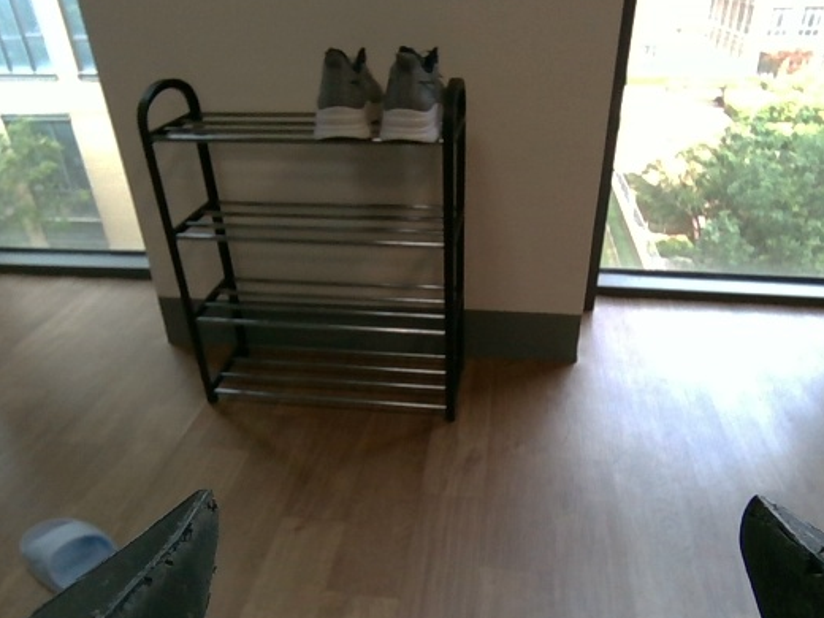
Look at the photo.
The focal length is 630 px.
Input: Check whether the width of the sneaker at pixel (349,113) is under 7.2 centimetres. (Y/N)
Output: N
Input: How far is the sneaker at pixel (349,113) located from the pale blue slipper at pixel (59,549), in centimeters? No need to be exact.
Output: The direct distance between the sneaker at pixel (349,113) and the pale blue slipper at pixel (59,549) works out to 79 centimetres.
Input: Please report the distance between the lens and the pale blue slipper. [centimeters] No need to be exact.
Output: The camera is separated from the pale blue slipper by 95 centimetres.
